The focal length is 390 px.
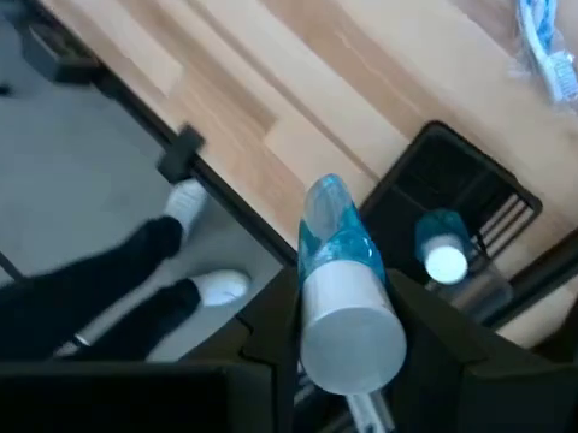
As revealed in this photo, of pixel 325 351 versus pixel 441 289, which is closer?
pixel 325 351

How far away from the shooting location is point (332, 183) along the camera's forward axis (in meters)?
0.155

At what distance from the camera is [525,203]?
286 millimetres

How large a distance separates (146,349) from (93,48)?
0.853m

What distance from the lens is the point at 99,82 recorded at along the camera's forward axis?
39.5 cm

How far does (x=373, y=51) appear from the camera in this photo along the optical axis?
0.989 feet

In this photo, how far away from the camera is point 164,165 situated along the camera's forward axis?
0.387 meters

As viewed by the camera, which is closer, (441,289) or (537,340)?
(441,289)

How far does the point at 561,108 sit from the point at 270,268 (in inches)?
44.29

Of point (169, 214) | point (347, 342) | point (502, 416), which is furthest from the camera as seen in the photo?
point (169, 214)

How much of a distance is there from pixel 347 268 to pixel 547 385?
51 mm

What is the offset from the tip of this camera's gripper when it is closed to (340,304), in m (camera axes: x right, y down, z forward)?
(-0.005, -0.001, -0.032)

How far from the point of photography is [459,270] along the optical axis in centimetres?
21.8

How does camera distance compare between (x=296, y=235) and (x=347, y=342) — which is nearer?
(x=347, y=342)

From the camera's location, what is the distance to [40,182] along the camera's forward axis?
5.380 feet

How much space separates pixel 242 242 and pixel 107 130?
25.85 inches

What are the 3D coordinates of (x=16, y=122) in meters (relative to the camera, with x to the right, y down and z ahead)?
(-1.100, -0.382, 1.609)

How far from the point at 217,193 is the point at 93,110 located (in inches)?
51.60

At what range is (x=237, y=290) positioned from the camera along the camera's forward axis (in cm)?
133.5

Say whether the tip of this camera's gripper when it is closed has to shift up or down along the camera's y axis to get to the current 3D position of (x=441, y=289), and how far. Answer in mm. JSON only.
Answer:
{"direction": "down", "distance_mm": 25}

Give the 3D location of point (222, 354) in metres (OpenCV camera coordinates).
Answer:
(-0.010, 0.021, 0.061)

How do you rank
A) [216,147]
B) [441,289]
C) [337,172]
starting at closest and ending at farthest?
[441,289] → [337,172] → [216,147]

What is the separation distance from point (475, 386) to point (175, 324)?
1.252m

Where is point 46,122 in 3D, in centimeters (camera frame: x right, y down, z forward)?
(-94.6, -36.9, 155.3)

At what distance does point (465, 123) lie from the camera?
11.42 inches

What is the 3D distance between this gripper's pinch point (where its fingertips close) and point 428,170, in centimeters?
21.6

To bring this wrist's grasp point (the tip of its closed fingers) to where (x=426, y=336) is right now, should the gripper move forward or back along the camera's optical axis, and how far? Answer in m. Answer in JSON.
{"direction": "back", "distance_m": 0.039}
